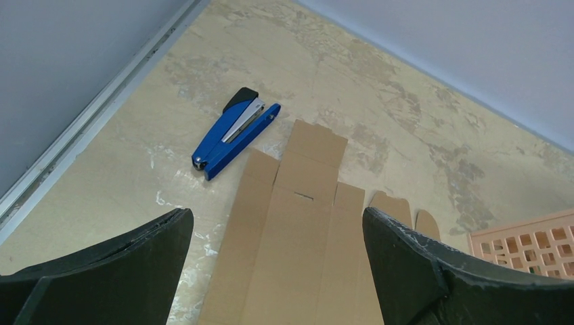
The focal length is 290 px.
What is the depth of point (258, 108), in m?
0.428
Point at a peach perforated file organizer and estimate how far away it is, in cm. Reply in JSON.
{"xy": [528, 246], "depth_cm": 39.9}
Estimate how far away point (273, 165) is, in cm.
40.9
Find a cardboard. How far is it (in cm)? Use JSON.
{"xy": [292, 277], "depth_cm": 36.2}
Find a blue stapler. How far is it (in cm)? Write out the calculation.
Position in the image: (246, 118)
Edge pixels: (219, 118), (246, 146)
Size in pixels = sqrt((246 - 219)**2 + (146 - 118)**2) = 39 px
Actual size ~ 5.2 cm
Distance = focal length * actual size / size in pixels = 290 * 5.2 / 39 = 38.7 cm
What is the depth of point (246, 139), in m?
0.401
